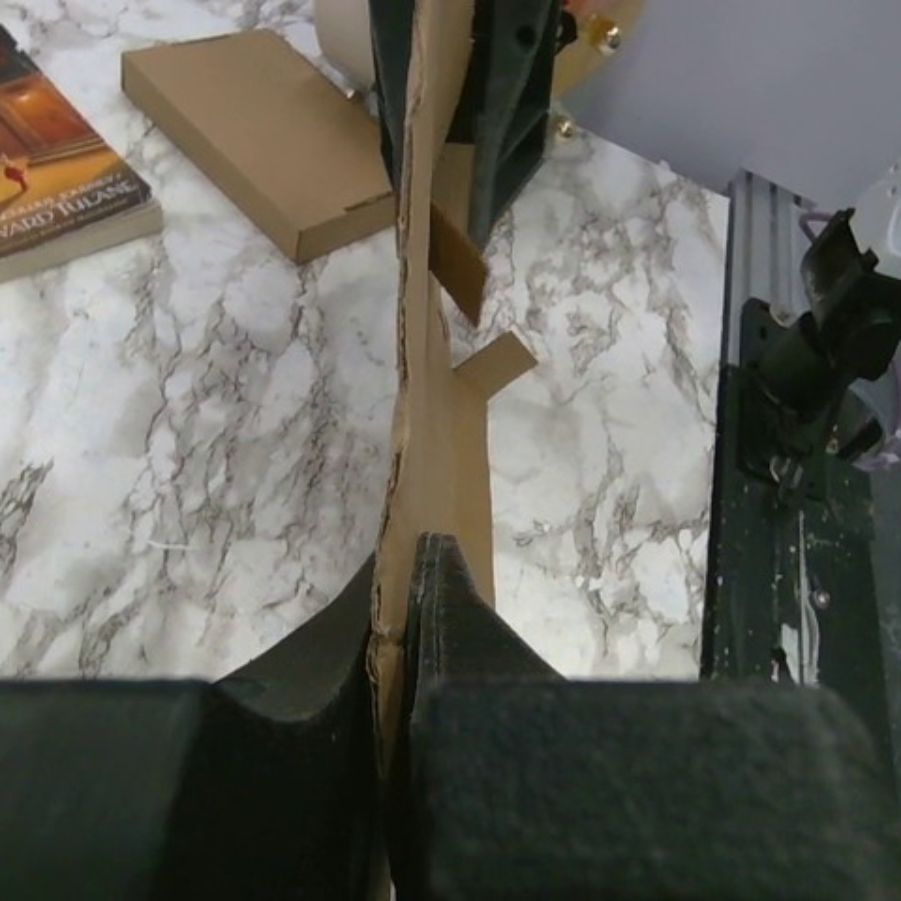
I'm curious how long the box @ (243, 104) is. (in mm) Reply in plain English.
around 205 mm
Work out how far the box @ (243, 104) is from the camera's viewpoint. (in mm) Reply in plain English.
The box @ (243, 104) sits about 531 mm away.
